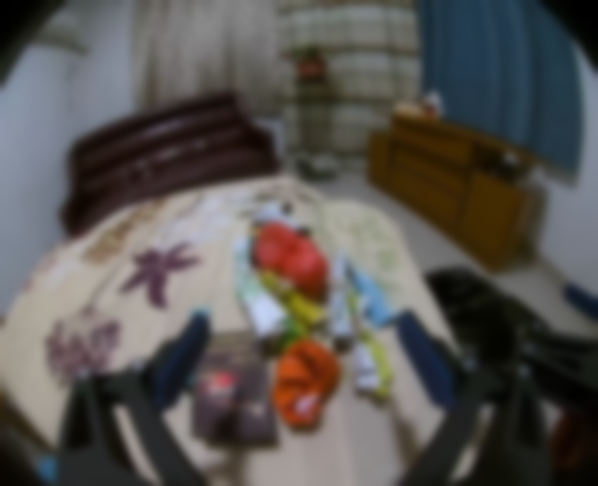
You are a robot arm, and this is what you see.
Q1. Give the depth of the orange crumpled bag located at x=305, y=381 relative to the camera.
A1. 13.0 cm

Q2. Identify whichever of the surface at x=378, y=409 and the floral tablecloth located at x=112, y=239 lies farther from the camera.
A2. The floral tablecloth located at x=112, y=239

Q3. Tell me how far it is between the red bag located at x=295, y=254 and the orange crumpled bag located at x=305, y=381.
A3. 12.0 cm

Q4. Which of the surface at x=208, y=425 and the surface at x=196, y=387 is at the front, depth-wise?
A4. The surface at x=208, y=425

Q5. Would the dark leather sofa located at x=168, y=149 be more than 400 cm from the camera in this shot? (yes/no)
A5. No

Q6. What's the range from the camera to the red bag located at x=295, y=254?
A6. 21.9 cm

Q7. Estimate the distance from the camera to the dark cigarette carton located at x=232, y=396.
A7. 12.7 cm

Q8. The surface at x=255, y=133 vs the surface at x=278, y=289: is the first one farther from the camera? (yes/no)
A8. Yes

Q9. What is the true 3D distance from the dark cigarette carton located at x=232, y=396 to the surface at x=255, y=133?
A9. 204.0 cm

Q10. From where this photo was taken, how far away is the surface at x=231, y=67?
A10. 170.6 cm

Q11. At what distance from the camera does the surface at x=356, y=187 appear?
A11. 190.8 cm

